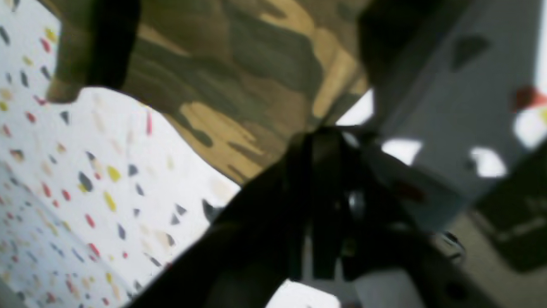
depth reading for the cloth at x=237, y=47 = 5 inches
